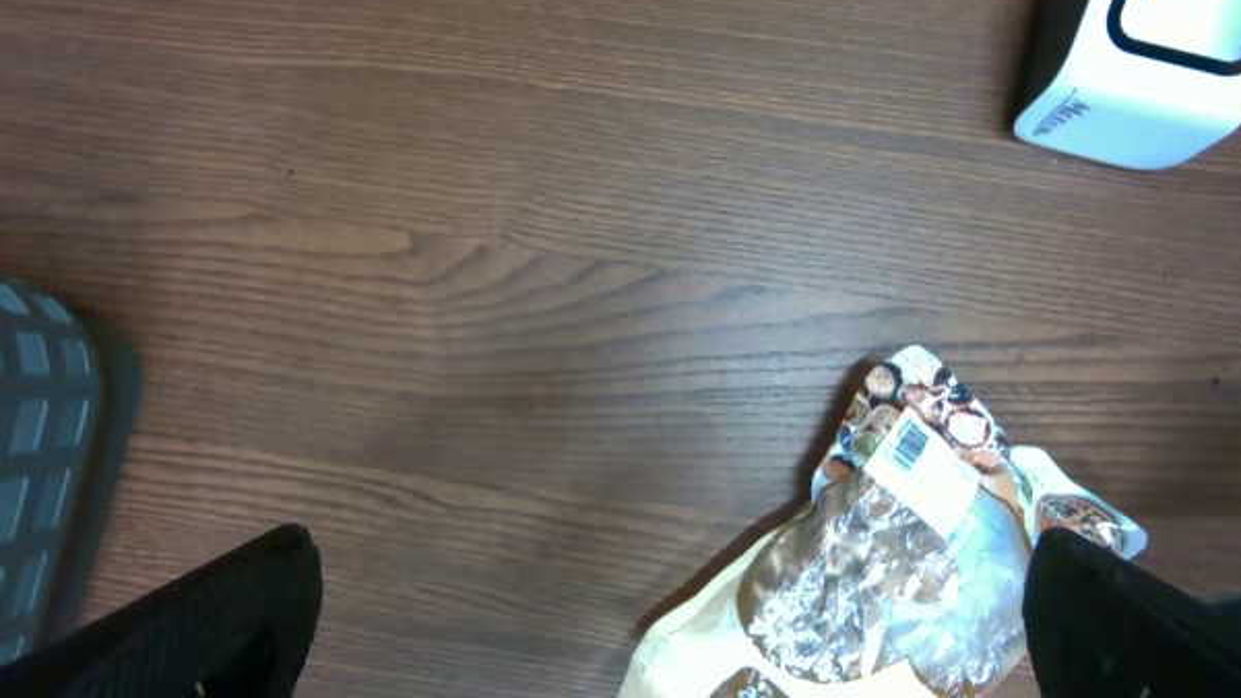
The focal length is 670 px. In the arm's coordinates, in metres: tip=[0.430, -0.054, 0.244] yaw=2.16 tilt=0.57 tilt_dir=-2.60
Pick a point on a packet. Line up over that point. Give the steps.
Packet: pixel (864, 606)
Where the gripper would land: (645, 448)
Gap right in the picture ≈ 0.103 m
Gap up in the picture ≈ -0.070 m
Picture right, in the arm's axes = (cos(yaw), sin(yaw)) = (cos(2.16), sin(2.16)) = (-0.556, 0.831)
Picture up, in the arm's axes = (-sin(yaw), cos(yaw)) = (-0.831, -0.556)
Move = gap right × picture right + gap up × picture up = 0.103 × (-0.556, 0.831) + (-0.070) × (-0.831, -0.556) = (0.001, 0.125) m
Goal = tip + move = (0.430, -0.054) + (0.001, 0.125) = (0.431, 0.071) m
Length of the move = √(0.001² + 0.125²) = 0.125 m
Already lined up (within 0.02 m)? 0.125 ≥ 0.02, so no
